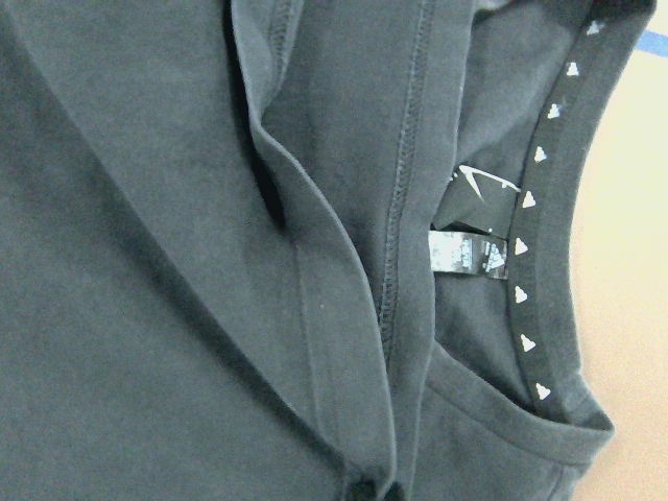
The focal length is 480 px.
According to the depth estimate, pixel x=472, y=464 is 191 millimeters from the camera.
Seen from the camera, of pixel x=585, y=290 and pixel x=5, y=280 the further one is pixel x=585, y=290.
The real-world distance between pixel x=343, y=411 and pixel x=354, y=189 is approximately 82 millimeters.
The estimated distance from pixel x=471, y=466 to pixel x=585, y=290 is 88 millimeters.
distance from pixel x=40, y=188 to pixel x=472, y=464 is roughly 191 millimeters
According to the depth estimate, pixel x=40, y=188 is 168 millimeters from the camera.
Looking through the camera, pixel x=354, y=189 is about 184 millimeters away.
